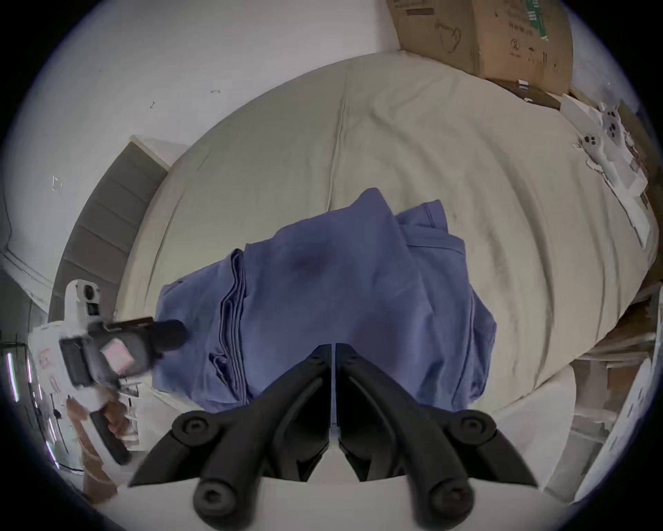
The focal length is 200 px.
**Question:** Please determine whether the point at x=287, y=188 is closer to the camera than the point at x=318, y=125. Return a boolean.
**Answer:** True

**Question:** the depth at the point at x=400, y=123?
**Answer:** Approximately 0.239 m

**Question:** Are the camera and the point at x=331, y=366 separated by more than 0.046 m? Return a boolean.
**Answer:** True

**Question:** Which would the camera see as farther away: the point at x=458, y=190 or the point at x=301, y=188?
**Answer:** The point at x=301, y=188

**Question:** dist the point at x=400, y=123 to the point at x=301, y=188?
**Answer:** Approximately 0.187 m

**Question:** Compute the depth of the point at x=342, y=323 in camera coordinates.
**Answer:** Approximately 0.155 m

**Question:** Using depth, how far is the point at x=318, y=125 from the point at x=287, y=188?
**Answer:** Approximately 0.168 m

